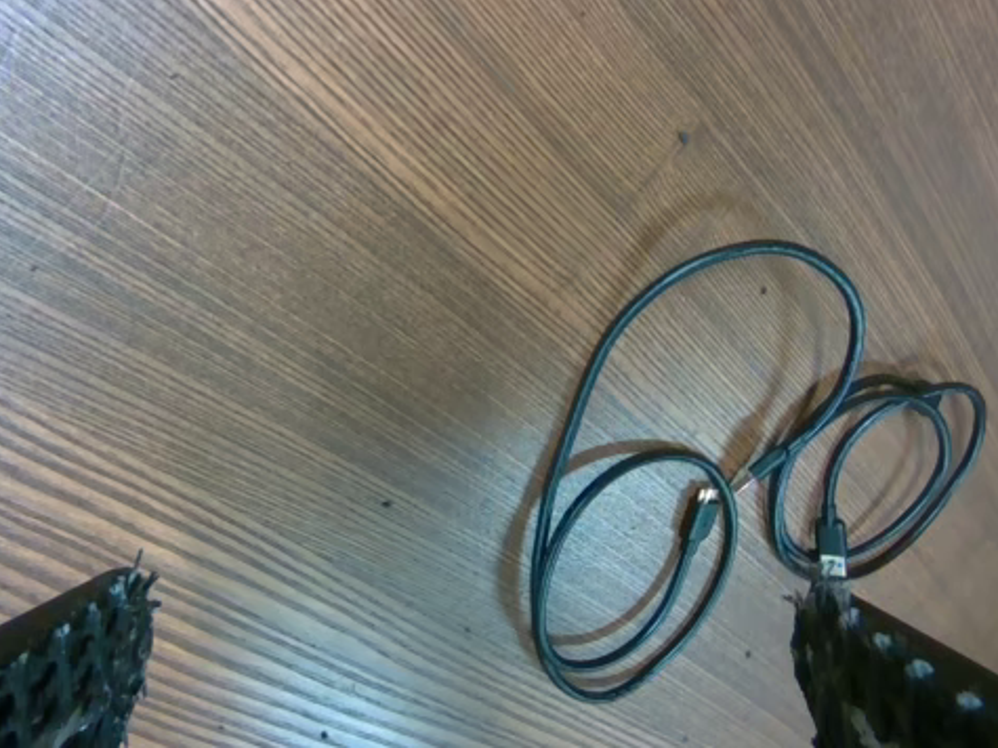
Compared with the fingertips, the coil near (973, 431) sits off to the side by 29cm to the right.
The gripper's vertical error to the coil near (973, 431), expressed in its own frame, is 14cm down.
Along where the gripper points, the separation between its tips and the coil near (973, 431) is 28cm.
